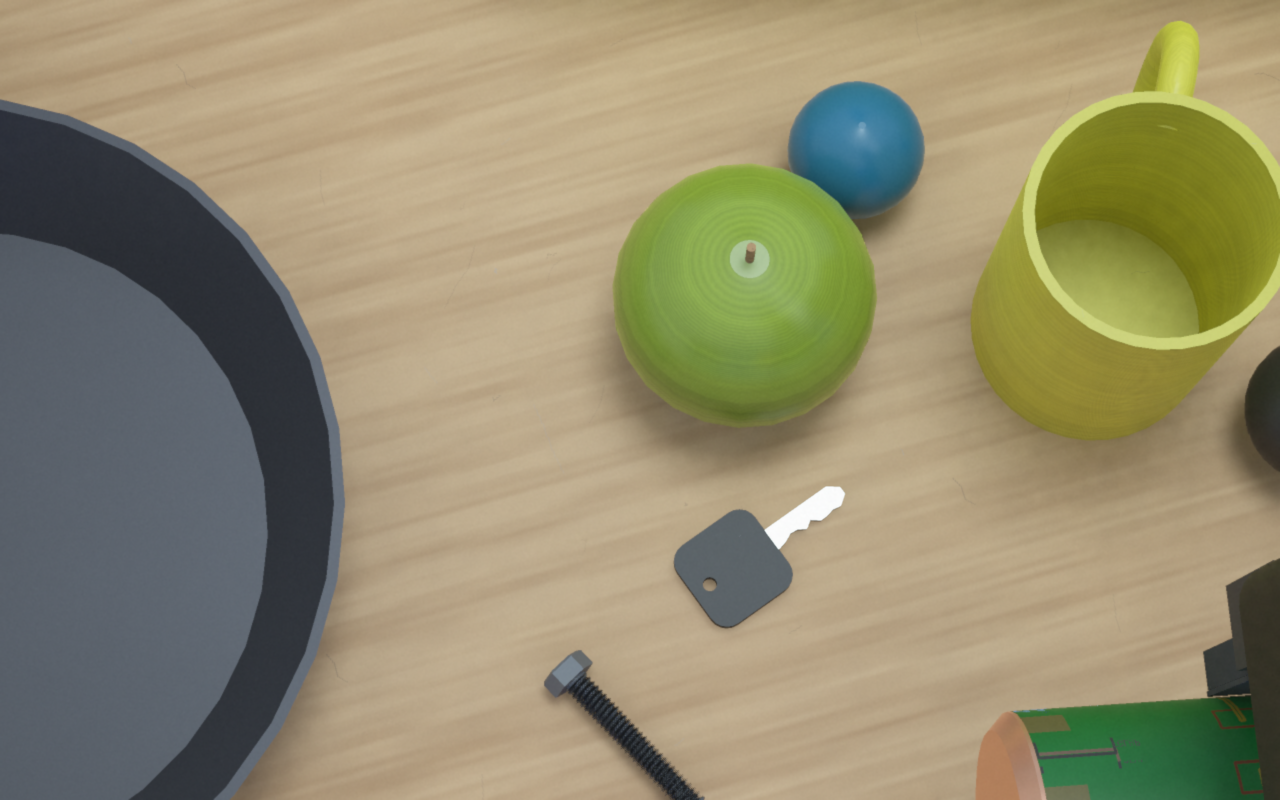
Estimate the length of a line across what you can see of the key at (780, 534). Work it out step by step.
True span ≈ 5.3 cm
Endpoints: (693, 596), (841, 491)
Span in the image = √((841 − 693)² + (596 − 491)²) = 181 px
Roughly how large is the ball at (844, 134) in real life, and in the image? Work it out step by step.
True span ≈ 3.8 cm
Endpoints: (806, 104), (912, 186)
Span in the image = √((912 − 806)² + (186 − 104)²) = 134 px
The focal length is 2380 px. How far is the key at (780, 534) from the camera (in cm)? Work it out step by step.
Distance = focal length × true span ÷ span in the image = 2380 × 5.3 ÷ 181 = 69.7 cm
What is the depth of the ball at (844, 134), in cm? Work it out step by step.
Distance = focal length × true span ÷ span in the image = 2380 × 3.8 ÷ 134 = 67.5 cm
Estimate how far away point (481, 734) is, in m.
0.668
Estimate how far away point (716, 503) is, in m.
0.685
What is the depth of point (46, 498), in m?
0.681
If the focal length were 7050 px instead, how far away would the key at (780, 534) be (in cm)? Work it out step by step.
Distance = focal length × true span ÷ span in the image = 7050 × 5.3 ÷ 181 = 206.4 cm
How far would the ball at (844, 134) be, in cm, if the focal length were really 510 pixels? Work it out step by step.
Distance = focal length × true span ÷ span in the image = 510 × 3.8 ÷ 134 = 14.5 cm
